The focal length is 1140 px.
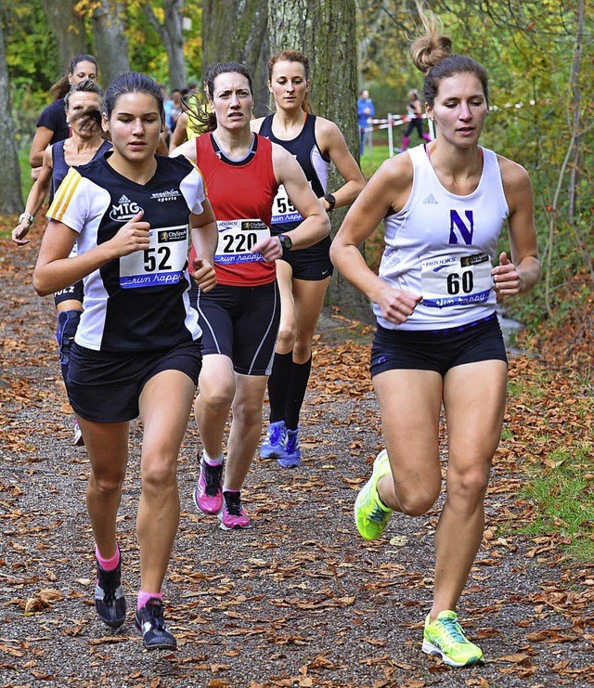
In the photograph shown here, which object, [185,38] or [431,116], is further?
[185,38]

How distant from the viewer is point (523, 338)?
14.1 metres

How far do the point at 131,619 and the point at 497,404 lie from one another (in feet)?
6.30

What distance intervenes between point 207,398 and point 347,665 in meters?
1.92

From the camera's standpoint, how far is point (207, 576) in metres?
5.67

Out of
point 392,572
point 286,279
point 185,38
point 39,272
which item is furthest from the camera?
point 185,38

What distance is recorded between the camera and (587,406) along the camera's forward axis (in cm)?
939

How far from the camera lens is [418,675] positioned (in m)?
4.36

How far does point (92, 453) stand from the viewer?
4.71 metres

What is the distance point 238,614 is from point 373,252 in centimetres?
1430

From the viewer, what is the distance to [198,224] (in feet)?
17.5

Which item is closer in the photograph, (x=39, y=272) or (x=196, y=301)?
(x=39, y=272)

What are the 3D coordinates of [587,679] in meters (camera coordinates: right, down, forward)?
(1.09, 1.25, 4.25)

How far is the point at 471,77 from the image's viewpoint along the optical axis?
4.47 meters

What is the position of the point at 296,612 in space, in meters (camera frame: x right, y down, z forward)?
(0.00, 1.22, 5.18)

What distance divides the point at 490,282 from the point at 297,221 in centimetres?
307

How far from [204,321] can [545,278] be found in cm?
979

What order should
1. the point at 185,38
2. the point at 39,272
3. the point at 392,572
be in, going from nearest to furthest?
the point at 39,272 < the point at 392,572 < the point at 185,38

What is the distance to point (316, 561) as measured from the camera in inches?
233

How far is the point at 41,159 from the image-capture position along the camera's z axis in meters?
9.42

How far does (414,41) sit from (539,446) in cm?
372

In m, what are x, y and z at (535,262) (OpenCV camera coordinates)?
(1.00, -0.34, 4.75)
